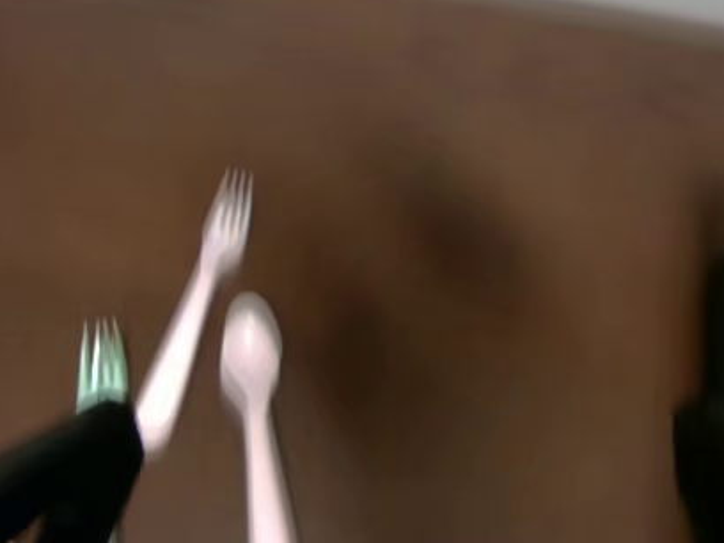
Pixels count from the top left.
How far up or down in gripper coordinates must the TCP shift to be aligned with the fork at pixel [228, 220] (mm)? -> 89 millimetres down
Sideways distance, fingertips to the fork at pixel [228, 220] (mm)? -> 111 millimetres to the left
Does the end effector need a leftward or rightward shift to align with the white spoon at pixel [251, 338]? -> left
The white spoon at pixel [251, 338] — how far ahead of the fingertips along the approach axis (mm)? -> around 197 millimetres
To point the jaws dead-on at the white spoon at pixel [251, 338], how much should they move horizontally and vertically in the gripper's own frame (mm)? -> 85 millimetres to the left, then 131 millimetres down
